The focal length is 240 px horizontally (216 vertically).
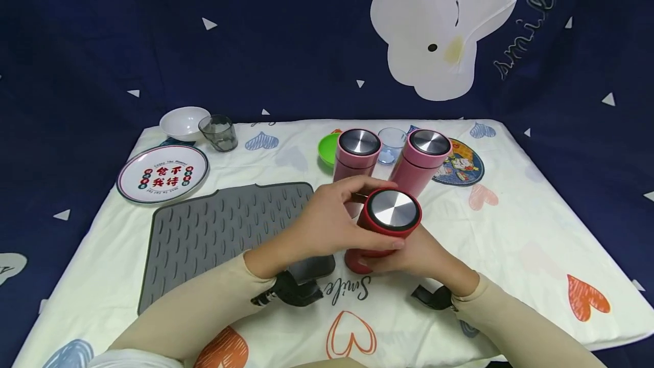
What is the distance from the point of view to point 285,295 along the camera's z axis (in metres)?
0.280

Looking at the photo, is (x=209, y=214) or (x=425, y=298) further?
(x=209, y=214)

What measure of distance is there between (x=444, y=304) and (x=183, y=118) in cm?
69.0

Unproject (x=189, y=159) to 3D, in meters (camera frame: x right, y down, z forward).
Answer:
(-0.334, -0.062, 0.555)

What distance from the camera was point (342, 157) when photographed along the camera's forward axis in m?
0.342

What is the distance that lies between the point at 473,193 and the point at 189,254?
0.605 metres

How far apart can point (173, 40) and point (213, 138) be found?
22.6 centimetres

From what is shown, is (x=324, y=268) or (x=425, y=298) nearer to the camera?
(x=425, y=298)

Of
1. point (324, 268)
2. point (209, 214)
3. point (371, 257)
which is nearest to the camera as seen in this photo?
point (371, 257)

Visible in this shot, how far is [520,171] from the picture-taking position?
605 mm

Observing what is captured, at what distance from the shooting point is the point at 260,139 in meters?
0.617

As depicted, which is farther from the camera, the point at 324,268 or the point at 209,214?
the point at 209,214

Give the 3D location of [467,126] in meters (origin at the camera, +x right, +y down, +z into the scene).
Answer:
(0.389, -0.185, 0.697)

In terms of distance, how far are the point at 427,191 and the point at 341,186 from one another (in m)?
0.348

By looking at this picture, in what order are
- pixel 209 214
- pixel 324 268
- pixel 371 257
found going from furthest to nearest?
1. pixel 209 214
2. pixel 324 268
3. pixel 371 257

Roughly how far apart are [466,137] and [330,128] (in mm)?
382

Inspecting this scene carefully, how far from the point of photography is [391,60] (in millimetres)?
540

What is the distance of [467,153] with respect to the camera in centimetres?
63.2

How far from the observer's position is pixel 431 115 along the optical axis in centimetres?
71.7

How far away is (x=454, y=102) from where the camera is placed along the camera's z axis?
26.65 inches

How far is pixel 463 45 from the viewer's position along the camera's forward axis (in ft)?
1.712

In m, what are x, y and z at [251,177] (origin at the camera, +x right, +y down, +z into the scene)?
(-0.185, -0.017, 0.540)

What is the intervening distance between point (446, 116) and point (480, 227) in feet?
1.293
